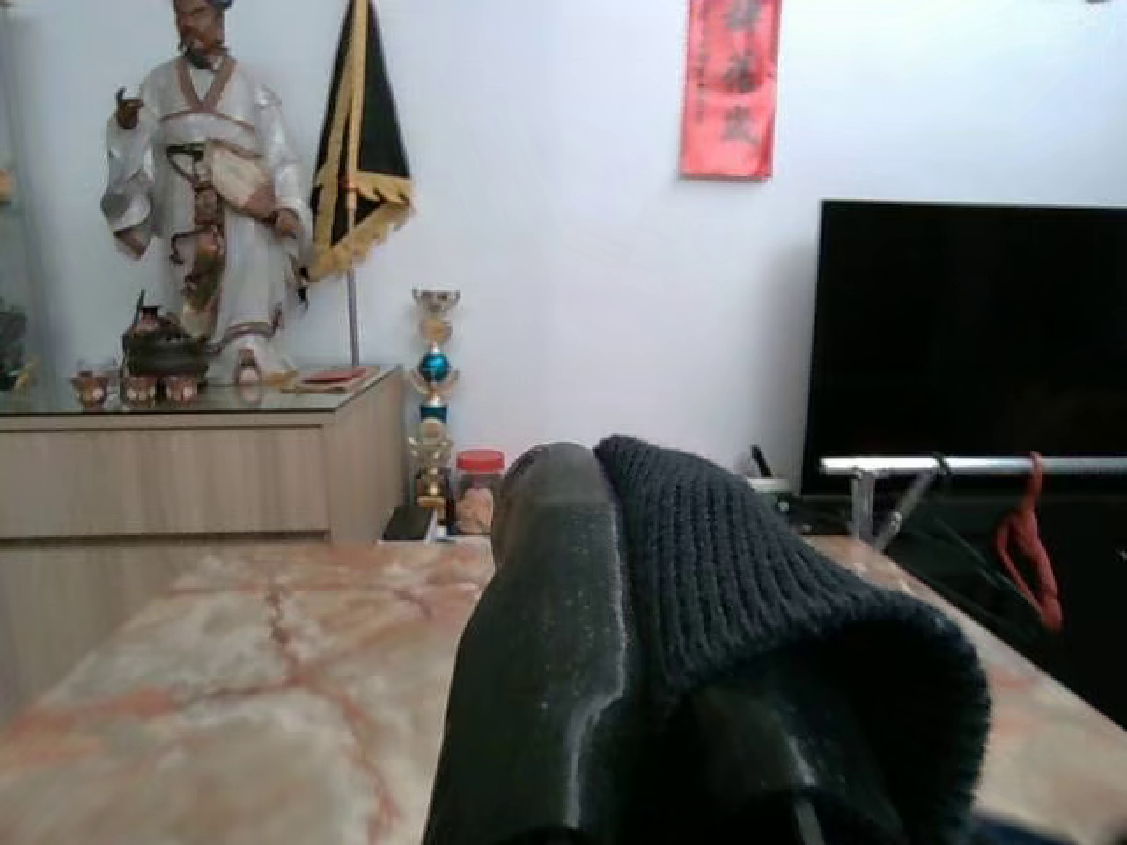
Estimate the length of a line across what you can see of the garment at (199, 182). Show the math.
True size ≈ 55.1 cm
Endpoints: (161, 65), (259, 367)
Size in pixels = √((259 - 161)² + (367 - 65)²) = 318 px
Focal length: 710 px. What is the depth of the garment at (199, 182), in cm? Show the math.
Depth = focal length · true size / size in pixels = 710 · 55.1 / 318 = 123.0 cm
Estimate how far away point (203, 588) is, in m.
0.756
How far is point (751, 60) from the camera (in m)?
1.383
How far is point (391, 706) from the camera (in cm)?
53.5
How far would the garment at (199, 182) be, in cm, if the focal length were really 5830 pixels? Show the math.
Depth = focal length · true size / size in pixels = 5830 · 55.1 / 318 = 1010.2 cm
